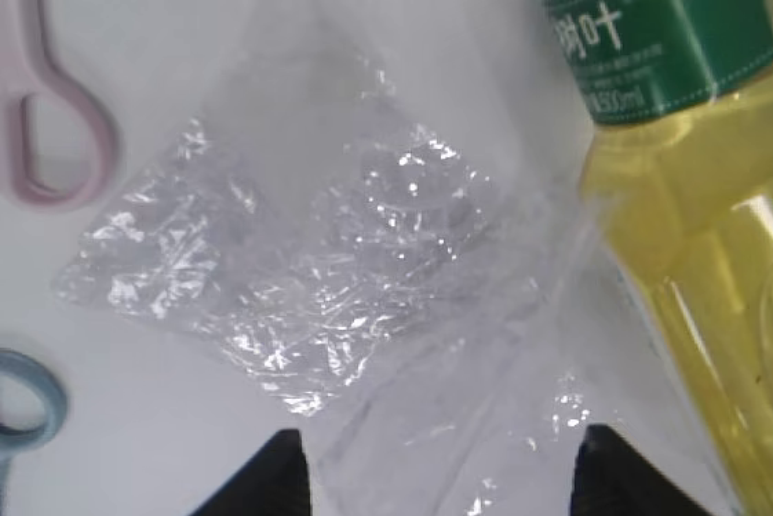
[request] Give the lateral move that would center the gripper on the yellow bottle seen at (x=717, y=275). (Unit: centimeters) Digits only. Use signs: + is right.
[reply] 5.5
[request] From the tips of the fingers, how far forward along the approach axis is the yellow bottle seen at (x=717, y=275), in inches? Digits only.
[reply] 0.8
